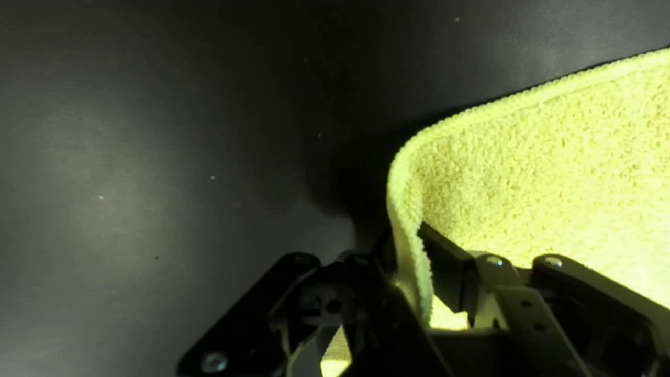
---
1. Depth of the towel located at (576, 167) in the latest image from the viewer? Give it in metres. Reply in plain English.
Relative to the camera, the towel located at (576, 167) in the latest image sits at a depth of 0.153 m.
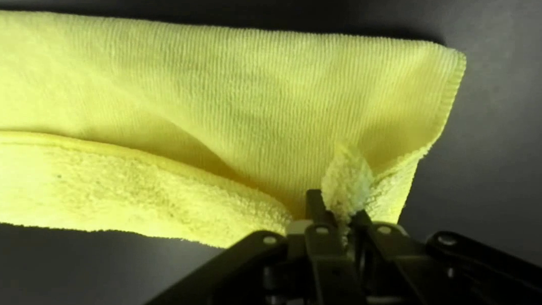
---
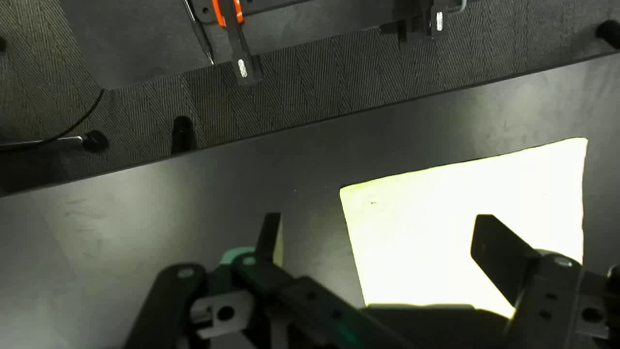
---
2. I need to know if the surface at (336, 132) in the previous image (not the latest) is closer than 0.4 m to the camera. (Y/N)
Y
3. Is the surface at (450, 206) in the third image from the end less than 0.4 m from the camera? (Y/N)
Y
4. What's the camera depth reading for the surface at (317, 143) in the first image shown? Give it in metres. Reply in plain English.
The surface at (317, 143) in the first image shown has a depth from the camera of 0.153 m.
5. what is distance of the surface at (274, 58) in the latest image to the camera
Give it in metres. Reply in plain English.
The photo places the surface at (274, 58) in the latest image at a depth of 1.248 m.
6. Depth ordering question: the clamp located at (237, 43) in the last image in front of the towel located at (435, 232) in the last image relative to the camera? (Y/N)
Y
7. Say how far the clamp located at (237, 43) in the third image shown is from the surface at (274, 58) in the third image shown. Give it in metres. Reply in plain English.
The Euclidean distance from the clamp located at (237, 43) in the third image shown to the surface at (274, 58) in the third image shown measures 0.857 m.
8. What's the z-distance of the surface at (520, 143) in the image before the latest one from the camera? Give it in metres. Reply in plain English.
The surface at (520, 143) in the image before the latest one has a depth from the camera of 0.199 m.
